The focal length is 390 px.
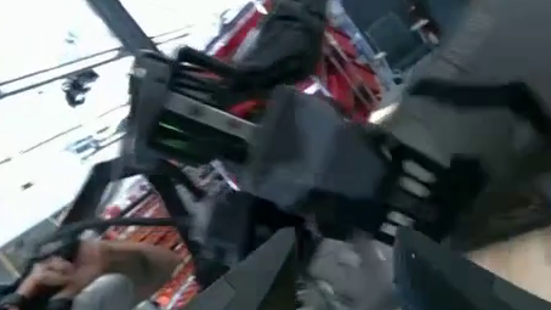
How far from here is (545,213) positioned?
453 mm

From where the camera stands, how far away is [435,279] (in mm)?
74

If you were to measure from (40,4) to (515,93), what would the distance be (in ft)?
13.10

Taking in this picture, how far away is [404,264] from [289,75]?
8.99 inches

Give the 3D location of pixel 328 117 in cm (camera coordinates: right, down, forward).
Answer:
(2.6, -1.8, 19.1)

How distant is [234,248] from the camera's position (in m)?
0.24

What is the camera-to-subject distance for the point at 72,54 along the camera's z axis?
363.3 centimetres

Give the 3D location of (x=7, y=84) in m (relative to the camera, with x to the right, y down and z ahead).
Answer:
(-2.116, -0.553, 3.334)

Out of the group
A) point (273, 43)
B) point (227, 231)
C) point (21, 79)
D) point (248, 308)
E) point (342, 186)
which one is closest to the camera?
point (248, 308)

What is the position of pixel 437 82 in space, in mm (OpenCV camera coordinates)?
(85, -38, 202)

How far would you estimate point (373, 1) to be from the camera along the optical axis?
3.53 metres

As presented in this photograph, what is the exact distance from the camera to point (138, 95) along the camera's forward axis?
0.20 m

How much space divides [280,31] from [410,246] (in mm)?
249

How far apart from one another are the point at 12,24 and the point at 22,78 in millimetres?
408

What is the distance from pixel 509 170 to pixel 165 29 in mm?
3833

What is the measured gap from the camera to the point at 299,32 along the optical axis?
31.2 centimetres

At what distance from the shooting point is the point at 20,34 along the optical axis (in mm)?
3360

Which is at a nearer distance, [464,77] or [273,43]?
[464,77]

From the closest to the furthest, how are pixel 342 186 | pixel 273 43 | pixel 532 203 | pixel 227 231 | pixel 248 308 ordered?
pixel 248 308 < pixel 342 186 < pixel 227 231 < pixel 273 43 < pixel 532 203

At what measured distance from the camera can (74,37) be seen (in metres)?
3.65

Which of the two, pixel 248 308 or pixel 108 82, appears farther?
pixel 108 82

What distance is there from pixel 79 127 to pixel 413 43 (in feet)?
10.17

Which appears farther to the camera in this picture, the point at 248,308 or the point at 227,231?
the point at 227,231
